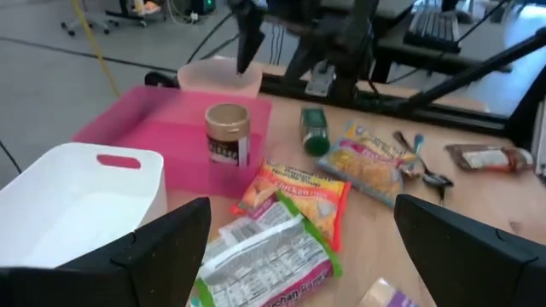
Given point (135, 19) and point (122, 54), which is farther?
point (135, 19)

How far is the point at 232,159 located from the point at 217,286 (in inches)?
6.21

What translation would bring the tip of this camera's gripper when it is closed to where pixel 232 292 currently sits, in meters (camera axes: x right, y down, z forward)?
(-0.050, 0.107, 0.146)

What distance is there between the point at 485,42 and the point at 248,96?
823 millimetres

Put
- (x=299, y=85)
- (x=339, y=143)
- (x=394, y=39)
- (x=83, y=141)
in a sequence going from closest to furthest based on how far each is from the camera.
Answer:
1. (x=83, y=141)
2. (x=339, y=143)
3. (x=299, y=85)
4. (x=394, y=39)

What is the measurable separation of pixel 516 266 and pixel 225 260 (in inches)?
9.66

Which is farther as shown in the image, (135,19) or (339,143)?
(135,19)

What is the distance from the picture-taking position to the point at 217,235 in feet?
0.971

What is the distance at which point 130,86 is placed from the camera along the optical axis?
2.386 meters

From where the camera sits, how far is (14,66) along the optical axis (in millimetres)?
2489

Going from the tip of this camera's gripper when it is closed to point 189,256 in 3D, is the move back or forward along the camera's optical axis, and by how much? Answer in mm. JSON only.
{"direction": "back", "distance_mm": 23}

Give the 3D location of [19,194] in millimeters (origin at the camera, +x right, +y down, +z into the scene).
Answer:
(-267, 41, 286)

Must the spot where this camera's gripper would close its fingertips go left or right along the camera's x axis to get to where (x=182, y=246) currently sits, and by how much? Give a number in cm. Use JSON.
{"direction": "left", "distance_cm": 3.8}

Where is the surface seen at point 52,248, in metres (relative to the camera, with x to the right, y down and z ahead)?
(-0.252, 0.105, 0.309)

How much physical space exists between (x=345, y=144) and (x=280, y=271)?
0.808 feet

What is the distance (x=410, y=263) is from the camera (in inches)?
12.96

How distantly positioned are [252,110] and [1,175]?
1.783 metres

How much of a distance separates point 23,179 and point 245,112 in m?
0.251

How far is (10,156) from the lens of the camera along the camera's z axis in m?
1.589

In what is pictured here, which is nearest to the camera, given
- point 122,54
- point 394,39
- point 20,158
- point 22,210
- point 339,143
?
point 22,210

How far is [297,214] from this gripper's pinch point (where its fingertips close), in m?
0.222

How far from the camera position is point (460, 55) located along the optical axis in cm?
75.3

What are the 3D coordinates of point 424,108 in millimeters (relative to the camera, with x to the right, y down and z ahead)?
(332, -105, 611)

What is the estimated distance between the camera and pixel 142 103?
1.651 feet

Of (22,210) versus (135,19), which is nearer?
(22,210)

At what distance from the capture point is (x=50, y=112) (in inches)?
78.10

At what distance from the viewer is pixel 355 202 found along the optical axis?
1.318ft
